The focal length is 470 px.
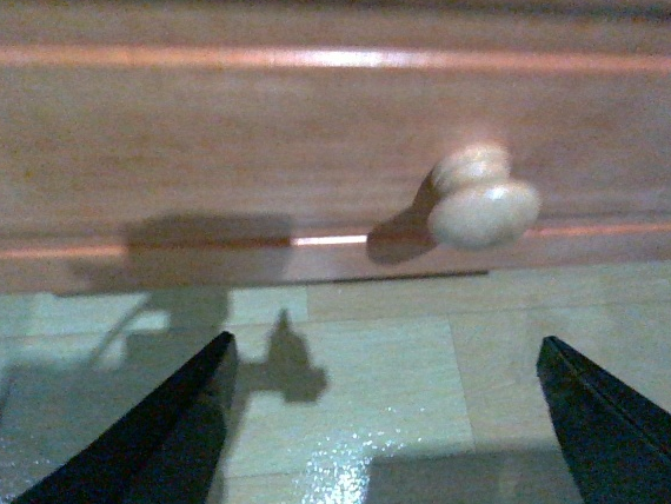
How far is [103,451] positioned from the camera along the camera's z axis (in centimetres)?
6.8

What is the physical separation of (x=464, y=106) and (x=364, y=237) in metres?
0.069

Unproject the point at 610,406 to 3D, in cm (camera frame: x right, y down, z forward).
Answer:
(4.7, 2.6, 7.8)

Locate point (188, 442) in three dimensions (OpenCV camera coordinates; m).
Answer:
(-0.025, 0.032, 0.079)

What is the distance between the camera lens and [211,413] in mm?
88

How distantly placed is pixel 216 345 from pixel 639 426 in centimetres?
7.6

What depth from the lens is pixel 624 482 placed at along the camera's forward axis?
0.075 meters

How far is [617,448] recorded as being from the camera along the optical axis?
0.077 meters

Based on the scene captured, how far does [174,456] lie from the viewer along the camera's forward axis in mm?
75

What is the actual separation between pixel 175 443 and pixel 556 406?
73 millimetres

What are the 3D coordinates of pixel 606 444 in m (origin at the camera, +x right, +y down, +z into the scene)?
(0.047, 0.033, 0.079)

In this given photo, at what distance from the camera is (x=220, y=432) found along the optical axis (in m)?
0.094

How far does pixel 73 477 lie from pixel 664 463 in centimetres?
8.4

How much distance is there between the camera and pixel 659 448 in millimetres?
68

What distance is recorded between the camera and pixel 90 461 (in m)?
0.066

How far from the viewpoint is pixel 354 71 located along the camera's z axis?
0.297 ft
